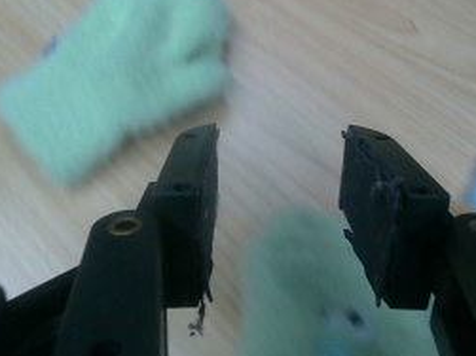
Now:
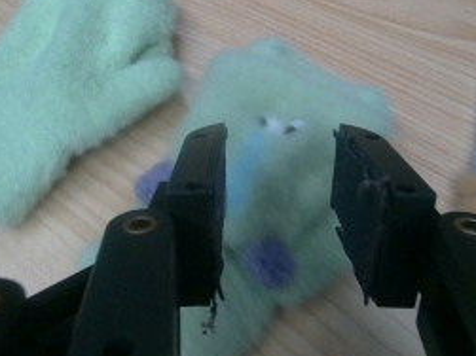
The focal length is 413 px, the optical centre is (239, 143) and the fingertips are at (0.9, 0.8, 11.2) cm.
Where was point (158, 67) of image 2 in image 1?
[209, 68]
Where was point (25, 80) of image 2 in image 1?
[96, 65]
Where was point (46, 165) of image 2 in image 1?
[107, 142]
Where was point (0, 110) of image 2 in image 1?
[73, 88]
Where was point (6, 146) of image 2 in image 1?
[75, 119]
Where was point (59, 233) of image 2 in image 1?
[108, 200]
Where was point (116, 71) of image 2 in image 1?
[174, 67]
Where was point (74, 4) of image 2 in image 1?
[145, 4]
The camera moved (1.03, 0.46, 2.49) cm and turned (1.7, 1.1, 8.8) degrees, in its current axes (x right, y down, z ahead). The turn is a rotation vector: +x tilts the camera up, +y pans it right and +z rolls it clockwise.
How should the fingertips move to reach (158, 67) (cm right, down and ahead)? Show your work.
Match in image 1: (209, 68)
Lens distortion: small
Corrected for the turn = (209, 68) rotated by (-1.7, -1.1, -8.8) degrees = (191, 86)
Disparity in x = 191 − 158 = 33 px
Pixels from centre = 191 − 239 = -48 px
Depth = (focal length × move right − pixels from centre × move ahead) / disparity = (413 × 1.03 − (-48) × 2.49) / 33 = (425.39 − (-119.52)) / 33 = 544.91 / 33 = 16.5 cm
Right of the camera = (x − centre x) × depth / focal length = (158 − 239) × 16.5 / 413 = -3.2 cm
Down from the camera = (y − centre y) × depth / focal length = (67 − 143) × 16.5 / 413 = -3.0 cm
From the fingertips = (right, down, depth) − fingertips = (-3.2, -3.0, 16.5) − (0.9, 0.8, 11.2) = (-4.1, -3.8, 5.3) cm
Would closing now pinch that exact spot? no
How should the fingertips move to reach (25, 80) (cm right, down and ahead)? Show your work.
Match in image 1: (96, 65)
Lens distortion: small
Corrected for the turn = (96, 65) rotated by (-1.7, -1.1, -8.8) degrees = (78, 100)
Disparity in x = 78 − 25 = 53 px
Pixels from centre = 78 − 239 = -161 px
Depth = (focal length × move right − pixels from centre × move ahead) / disparity = (413 × 1.03 − (-161) × 2.49) / 53 = (425.39 − (-400.89)) / 53 = 826.28 / 53 = 15.6 cm
Right of the camera = (x − centre x) × depth / focal length = (25 − 239) × 15.6 / 413 = -8.1 cm
Down from the camera = (y − centre y) × depth / focal length = (80 − 143) × 15.6 / 413 = -2.4 cm
From the fingertips = (right, down, depth) − fingertips = (-8.1, -2.4, 15.6) − (0.9, 0.8, 11.2) = (-9.0, -3.2, 4.4) cm
Would closing now pinch that exact spot? no
